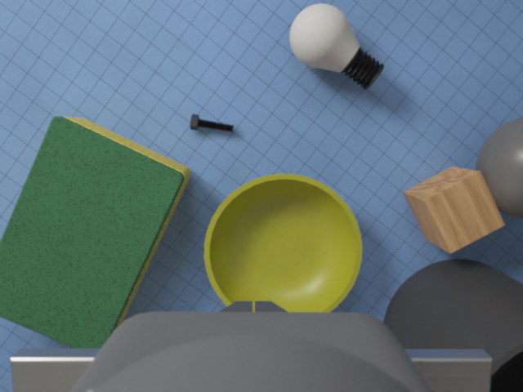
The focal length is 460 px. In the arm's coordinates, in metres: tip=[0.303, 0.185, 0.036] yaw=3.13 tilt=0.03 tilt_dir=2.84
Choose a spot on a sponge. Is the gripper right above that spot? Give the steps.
Sponge: at (85, 232)
Where the gripper would land: (249, 241)
Offset right in the picture ≈ -0.084 m
Offset up in the picture ≈ 0.013 m
Picture right, in the arm's axes = (cos(yaw), sin(yaw)) = (cos(3.13), sin(3.13)) = (-1.000, 0.012)
Picture up, in the arm's axes = (-sin(yaw), cos(yaw)) = (-0.012, -1.000)
Move = offset right × picture right + offset up × picture up = -0.084 × (-1.000, 0.012) + 0.013 × (-0.012, -1.000) = (0.084, -0.014) m
Goal = tip + move = (0.303, 0.185) + (0.084, -0.014) = (0.387, 0.171) m
Length of the move = √(0.084² + (-0.014)²) = 0.085 m
Lined up (within 0.02 m)? 0.085 ≥ 0.02, so no
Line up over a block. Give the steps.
Block: at (454, 208)
Where the gripper would land: (249, 241)
Offset right in the picture ≈ 0.109 m
Offset up in the picture ≈ 0.024 m
Picture right, in the arm's axes = (cos(yaw), sin(yaw)) = (cos(3.13), sin(3.13)) = (-1.000, 0.012)
Picture up, in the arm's axes = (-sin(yaw), cos(yaw)) = (-0.012, -1.000)
Move = offset right × picture right + offset up × picture up = 0.109 × (-1.000, 0.012) + 0.024 × (-0.012, -1.000) = (-0.109, -0.023) m
Goal = tip + move = (0.303, 0.185) + (-0.109, -0.023) = (0.194, 0.162) m
Length of the move = √((-0.109)² + (-0.023)²) = 0.111 m
Already lined up (within 0.02 m)? 0.111 ≥ 0.02, so no
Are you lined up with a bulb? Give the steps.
Bulb: at (332, 44)
Where the gripper would land: (249, 241)
Offset right in the picture ≈ 0.041 m
Offset up in the picture ≈ 0.108 m
Picture right, in the arm's axes = (cos(yaw), sin(yaw)) = (cos(3.13), sin(3.13)) = (-1.000, 0.012)
Picture up, in the arm's axes = (-sin(yaw), cos(yaw)) = (-0.012, -1.000)
Move = offset right × picture right + offset up × picture up = 0.041 × (-1.000, 0.012) + 0.108 × (-0.012, -1.000) = (-0.042, -0.108) m
Goal = tip + move = (0.303, 0.185) + (-0.042, -0.108) = (0.261, 0.077) m
Length of the move = √((-0.042)² + (-0.108)²) = 0.116 m
Lined up (within 0.02 m)? 0.116 ≥ 0.02, so no
